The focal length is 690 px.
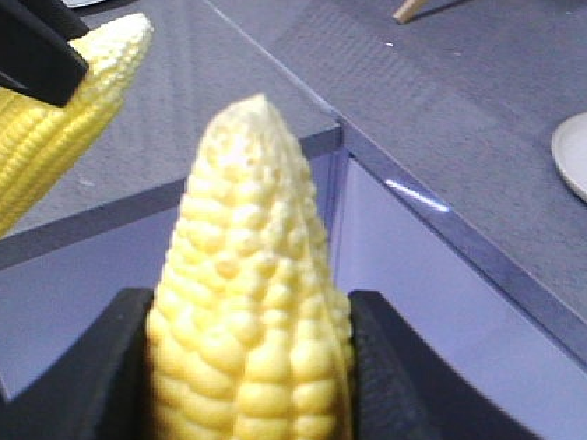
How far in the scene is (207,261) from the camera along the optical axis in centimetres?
10.6

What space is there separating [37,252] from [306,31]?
1.781ft

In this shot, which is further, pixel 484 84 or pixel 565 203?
pixel 484 84

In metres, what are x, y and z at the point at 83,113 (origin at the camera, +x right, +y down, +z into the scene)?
(-0.092, -0.046, 0.297)

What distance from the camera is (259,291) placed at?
0.10 m

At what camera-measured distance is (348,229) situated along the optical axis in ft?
3.12

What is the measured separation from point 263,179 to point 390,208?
749 millimetres

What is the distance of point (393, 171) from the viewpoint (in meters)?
0.82

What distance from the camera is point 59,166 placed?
314mm

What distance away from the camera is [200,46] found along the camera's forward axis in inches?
39.95

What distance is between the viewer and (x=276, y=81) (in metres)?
0.94

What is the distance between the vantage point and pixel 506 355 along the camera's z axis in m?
0.77

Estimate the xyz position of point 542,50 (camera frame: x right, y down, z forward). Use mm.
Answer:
(359, -245, 1015)

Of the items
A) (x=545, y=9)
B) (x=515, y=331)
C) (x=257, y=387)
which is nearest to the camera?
(x=257, y=387)

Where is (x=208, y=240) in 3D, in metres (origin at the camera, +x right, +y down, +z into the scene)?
(-0.013, 0.003, 0.106)

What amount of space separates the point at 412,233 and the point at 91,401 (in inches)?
30.12

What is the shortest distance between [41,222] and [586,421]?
0.58m

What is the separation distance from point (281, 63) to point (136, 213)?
33.3cm

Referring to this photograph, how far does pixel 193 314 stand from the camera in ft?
0.34

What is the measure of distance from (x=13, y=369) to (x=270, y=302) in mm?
875

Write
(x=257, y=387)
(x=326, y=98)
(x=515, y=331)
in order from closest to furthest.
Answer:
1. (x=257, y=387)
2. (x=515, y=331)
3. (x=326, y=98)

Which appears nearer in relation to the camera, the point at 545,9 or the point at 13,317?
the point at 13,317
